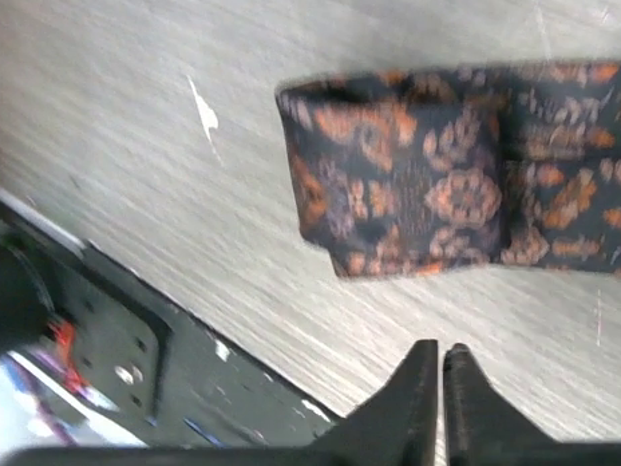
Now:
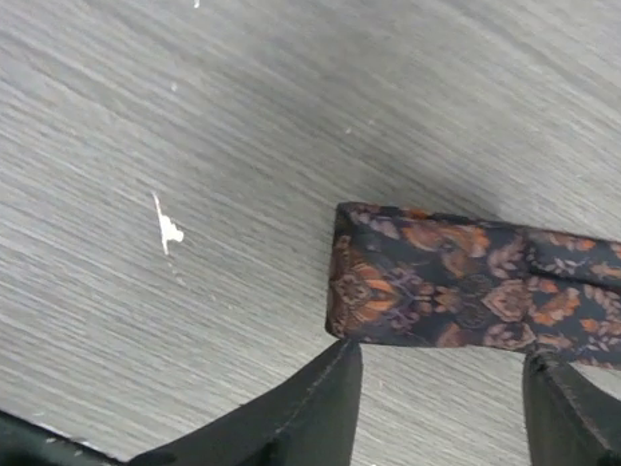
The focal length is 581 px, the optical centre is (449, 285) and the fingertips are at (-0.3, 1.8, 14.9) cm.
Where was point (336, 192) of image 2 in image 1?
[323, 46]
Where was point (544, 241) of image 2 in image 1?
[544, 78]
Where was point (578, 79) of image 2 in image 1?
out of view
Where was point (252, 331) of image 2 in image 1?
[280, 209]
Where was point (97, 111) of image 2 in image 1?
[140, 7]
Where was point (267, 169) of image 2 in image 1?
[263, 34]
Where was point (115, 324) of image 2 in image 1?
[191, 206]
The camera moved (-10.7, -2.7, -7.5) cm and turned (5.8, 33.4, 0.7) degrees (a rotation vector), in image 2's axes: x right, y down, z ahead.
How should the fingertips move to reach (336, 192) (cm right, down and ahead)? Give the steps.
Match in image 1: (323, 46)
Lens distortion: small
With the camera's turn undone = (323, 46) rotated by (-5.8, -33.4, -0.7) degrees = (-130, 41)
Parallax in x = -130 − 336 = -466 px
Pixels from centre = -130 − 449 = -579 px
Depth = (focal length × move right − pixels from centre × move ahead) / parallax = (581 × (-10.7) − (-579) × (-7.5)) / (-466) = (-6216.7 − 4342.5) / (-466) = -10559.2 / (-466) = 22.7 cm
Right of the camera = (x − centre x) × depth / focal length = (336 − 449) × 22.7 / 581 = -4.4 cm
Down from the camera = (y − centre y) × depth / focal length = (192 − 285) × 22.7 / 581 = -3.6 cm
From the fingertips = (right, down, depth) − fingertips = (-4.4, -3.6, 22.7) − (-0.3, 1.8, 14.9) = (-4.1, -5.4, 7.8) cm
If I closed now, would that point be between the fingertips? no
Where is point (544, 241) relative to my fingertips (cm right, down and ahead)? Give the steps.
Match in image 1: (544, 78)
Lens distortion: small
With the camera's turn undone = (544, 78) rotated by (-5.8, -33.4, -0.7) degrees = (189, 131)
Parallax in x = 189 − 544 = -355 px
Pixels from centre = 189 − 449 = -260 px
Depth = (focal length × move right − pixels from centre × move ahead) / parallax = (581 × (-10.7) − (-260) × (-7.5)) / (-355) = (-6216.7 − 1950) / (-355) = -8166.7 / (-355) = 23.0 cm
Right of the camera = (x − centre x) × depth / focal length = (544 − 449) × 23.0 / 581 = 3.8 cm
Down from the camera = (y − centre y) × depth / focal length = (241 − 285) × 23.0 / 581 = -1.7 cm
From the fingertips = (right, down, depth) − fingertips = (3.8, -1.7, 23.0) − (-0.3, 1.8, 14.9) = (4.1, -3.5, 8.1) cm
If I closed now, would that point be between the fingertips? no
